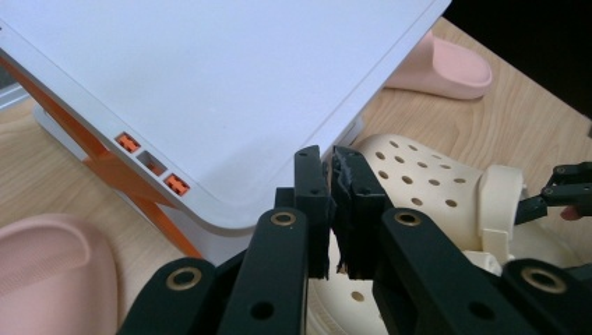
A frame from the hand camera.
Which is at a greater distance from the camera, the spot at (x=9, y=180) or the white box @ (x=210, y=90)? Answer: The spot at (x=9, y=180).
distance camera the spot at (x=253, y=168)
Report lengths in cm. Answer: About 13.1 cm.
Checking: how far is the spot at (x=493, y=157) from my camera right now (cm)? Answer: About 39.5 cm.
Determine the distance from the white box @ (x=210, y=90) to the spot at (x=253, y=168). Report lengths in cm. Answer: About 4.5 cm.
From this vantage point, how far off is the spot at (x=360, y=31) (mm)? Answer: About 187 mm.
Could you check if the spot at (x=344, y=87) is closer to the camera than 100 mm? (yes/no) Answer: No.
